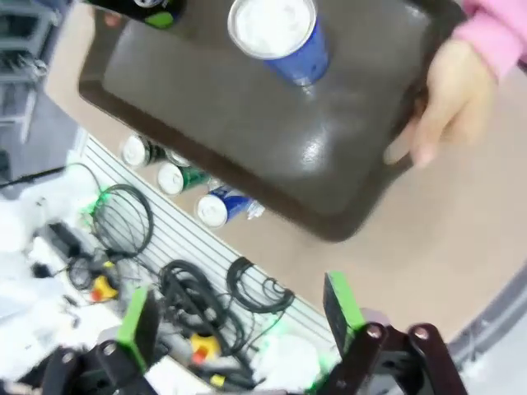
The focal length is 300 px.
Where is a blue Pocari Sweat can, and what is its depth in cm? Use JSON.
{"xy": [224, 202], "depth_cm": 40.6}
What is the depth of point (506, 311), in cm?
125.6
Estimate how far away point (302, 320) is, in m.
0.74
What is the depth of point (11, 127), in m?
2.08
